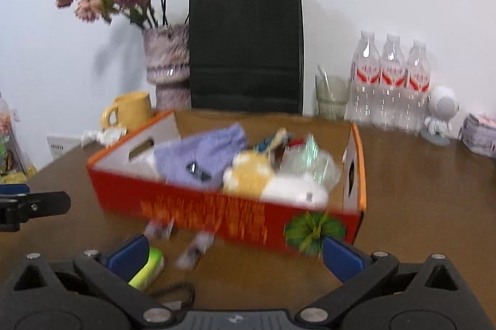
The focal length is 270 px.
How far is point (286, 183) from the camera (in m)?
0.29
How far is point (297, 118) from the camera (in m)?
0.42
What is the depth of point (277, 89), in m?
0.54
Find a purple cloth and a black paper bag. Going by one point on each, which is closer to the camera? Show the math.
Purple cloth: at (200, 152), depth ≈ 39.0 cm
Black paper bag: at (247, 48), depth ≈ 52.5 cm
Depths: 39.0 < 52.5
Answer: purple cloth
